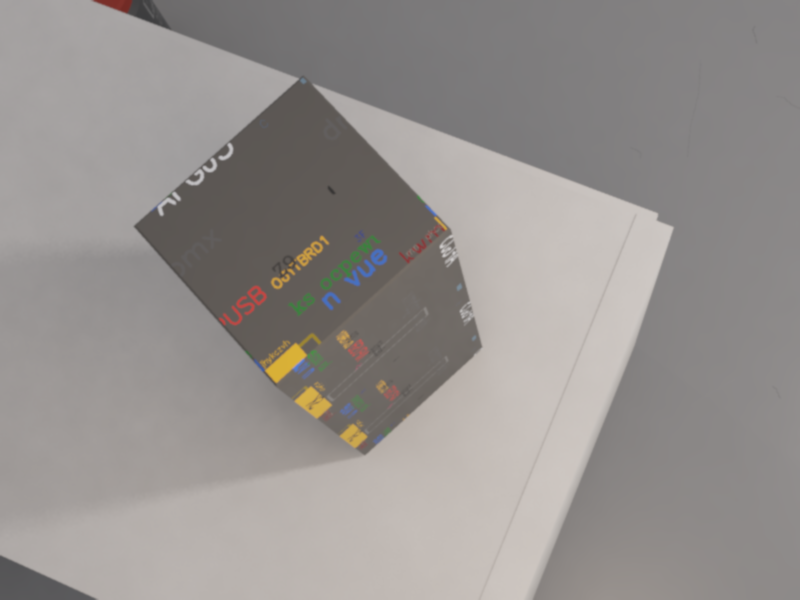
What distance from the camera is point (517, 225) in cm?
66.0

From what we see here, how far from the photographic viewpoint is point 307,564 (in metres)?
0.639

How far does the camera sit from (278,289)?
44.2 cm

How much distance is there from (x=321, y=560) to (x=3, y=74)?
0.279 metres

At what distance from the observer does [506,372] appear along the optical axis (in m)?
0.647

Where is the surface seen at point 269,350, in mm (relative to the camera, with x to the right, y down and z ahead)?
(-39, 15, 438)

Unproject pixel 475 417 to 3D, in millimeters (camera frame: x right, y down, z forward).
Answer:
(33, 52, 645)

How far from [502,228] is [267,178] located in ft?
0.751

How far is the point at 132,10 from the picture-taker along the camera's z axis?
91.3 centimetres

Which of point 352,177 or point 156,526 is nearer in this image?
point 352,177

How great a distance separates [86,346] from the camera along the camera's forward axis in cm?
66.9

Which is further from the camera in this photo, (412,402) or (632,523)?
(632,523)

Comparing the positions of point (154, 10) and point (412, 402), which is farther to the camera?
point (154, 10)

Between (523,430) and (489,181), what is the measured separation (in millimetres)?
115

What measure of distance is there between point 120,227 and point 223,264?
24.7cm

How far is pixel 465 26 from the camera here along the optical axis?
1.017 meters

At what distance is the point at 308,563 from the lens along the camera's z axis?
639mm

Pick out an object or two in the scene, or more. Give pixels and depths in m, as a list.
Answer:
- box (321,267): 0.442 m
